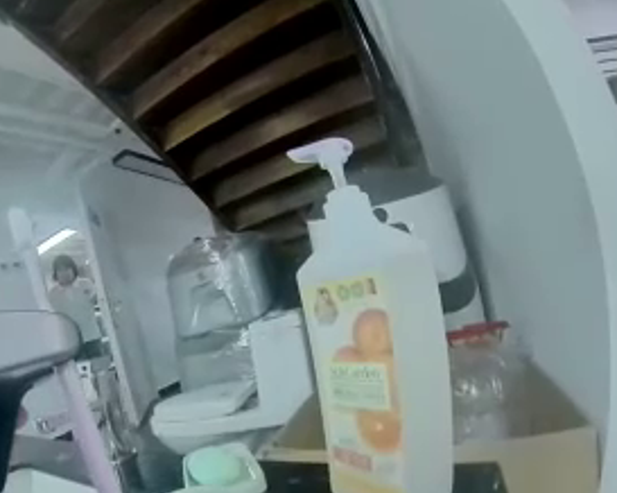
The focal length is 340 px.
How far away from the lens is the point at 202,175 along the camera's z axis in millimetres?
2247

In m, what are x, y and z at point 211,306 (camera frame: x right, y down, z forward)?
(-0.428, 0.261, 1.500)

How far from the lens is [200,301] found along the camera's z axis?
150.7 cm

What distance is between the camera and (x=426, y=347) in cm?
24.3

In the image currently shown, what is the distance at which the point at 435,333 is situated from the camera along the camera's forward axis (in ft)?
0.831

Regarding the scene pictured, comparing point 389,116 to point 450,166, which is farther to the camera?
point 389,116

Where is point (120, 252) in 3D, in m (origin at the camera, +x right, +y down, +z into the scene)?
(-1.760, -0.023, 3.001)

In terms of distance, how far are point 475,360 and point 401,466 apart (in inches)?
28.36

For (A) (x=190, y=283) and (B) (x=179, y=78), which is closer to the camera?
(A) (x=190, y=283)

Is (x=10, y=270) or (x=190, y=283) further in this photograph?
(x=10, y=270)

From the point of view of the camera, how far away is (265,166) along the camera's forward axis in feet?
7.782

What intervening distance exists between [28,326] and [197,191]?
2.325 m

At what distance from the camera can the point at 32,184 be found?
92.28 inches

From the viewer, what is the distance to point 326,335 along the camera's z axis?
270 millimetres

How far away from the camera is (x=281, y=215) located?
2596 mm

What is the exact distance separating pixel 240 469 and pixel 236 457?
0.029m

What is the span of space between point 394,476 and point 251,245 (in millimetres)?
1423

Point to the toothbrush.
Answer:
(93, 453)
